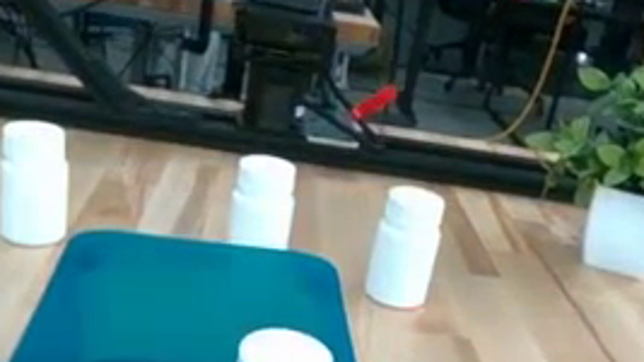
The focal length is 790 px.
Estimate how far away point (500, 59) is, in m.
3.746
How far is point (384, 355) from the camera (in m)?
0.445
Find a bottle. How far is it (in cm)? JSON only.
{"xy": [404, 257], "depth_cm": 48.7}
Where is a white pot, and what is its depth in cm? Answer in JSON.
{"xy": [628, 232], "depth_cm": 59.1}
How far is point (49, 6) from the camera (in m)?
0.666
